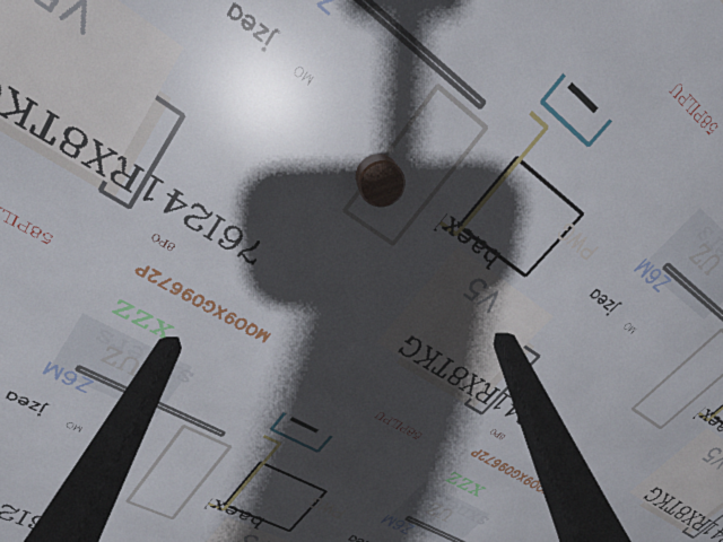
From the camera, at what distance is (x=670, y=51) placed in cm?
26.0

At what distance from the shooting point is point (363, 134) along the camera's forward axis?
262 mm

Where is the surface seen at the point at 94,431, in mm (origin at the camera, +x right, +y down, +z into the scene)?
(-183, 110, 326)

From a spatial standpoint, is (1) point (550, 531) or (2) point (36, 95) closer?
(2) point (36, 95)

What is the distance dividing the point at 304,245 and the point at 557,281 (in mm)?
167

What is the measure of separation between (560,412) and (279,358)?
0.216 m

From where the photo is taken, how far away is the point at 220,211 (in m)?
0.272

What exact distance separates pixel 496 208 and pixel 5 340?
31.0 centimetres

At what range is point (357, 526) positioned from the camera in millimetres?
391

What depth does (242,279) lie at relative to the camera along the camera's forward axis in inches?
11.42

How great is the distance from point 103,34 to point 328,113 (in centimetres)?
11.4

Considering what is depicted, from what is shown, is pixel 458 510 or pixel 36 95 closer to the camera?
pixel 36 95

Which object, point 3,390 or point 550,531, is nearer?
point 3,390

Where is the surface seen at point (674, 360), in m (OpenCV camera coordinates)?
(0.231, 0.066, 0.351)

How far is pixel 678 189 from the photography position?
0.965 ft

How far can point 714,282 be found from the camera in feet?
1.069

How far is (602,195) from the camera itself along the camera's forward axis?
0.955 ft

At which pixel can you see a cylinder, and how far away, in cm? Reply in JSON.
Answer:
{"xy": [380, 180], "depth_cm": 25.2}
